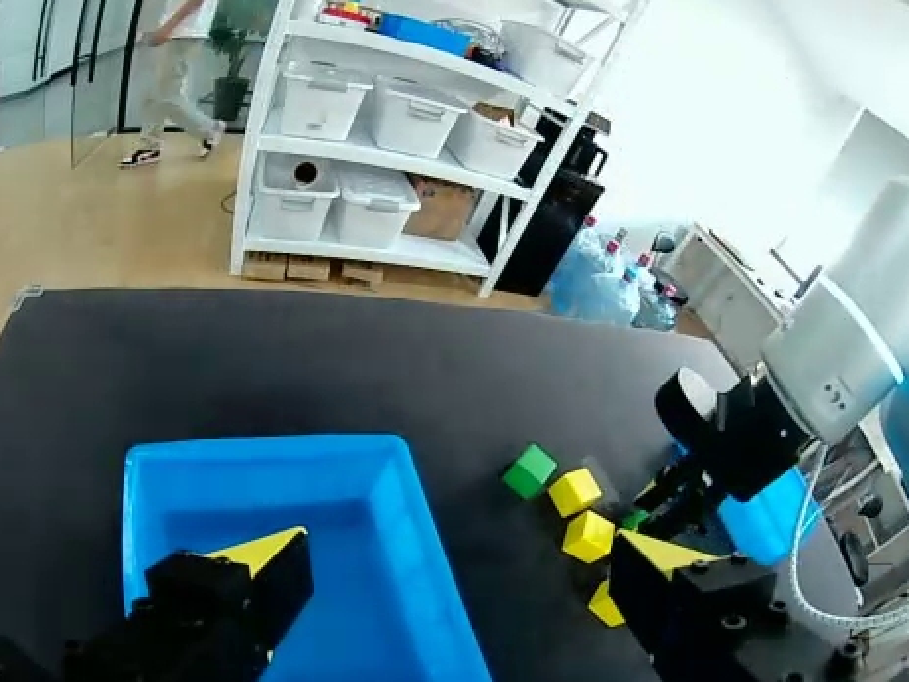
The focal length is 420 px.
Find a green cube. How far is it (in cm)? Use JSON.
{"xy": [534, 465], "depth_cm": 34.2}
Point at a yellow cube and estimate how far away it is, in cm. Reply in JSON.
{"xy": [587, 538], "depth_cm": 30.7}
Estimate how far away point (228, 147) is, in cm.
202.9
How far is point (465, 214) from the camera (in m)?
1.70
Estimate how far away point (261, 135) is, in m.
1.04
